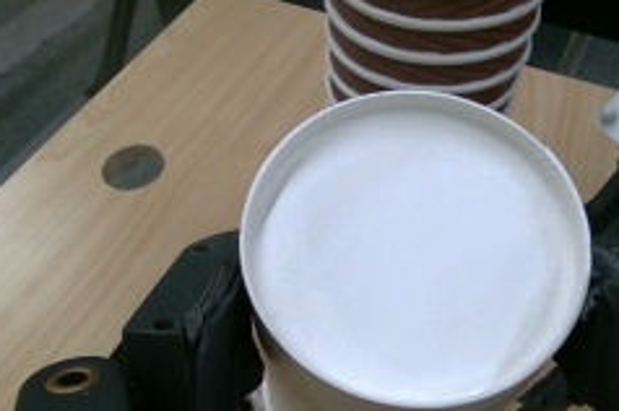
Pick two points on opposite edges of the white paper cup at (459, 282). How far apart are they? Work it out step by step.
Physical size ≈ 5.2 cm
Edge pixels: (256, 317), (589, 261)
Size in the image = √((589 - 256)² + (317 - 261)²) = 338 px
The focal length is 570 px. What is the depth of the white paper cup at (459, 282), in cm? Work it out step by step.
Distance = focal length · physical size / size in the image = 570 · 5.2 / 338 = 8.8 cm
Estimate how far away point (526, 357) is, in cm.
8.3
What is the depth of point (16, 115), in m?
1.449
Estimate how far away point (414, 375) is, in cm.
8.3
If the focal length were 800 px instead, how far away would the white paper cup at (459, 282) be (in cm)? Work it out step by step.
Distance = focal length · physical size / size in the image = 800 · 5.2 / 338 = 12.3 cm
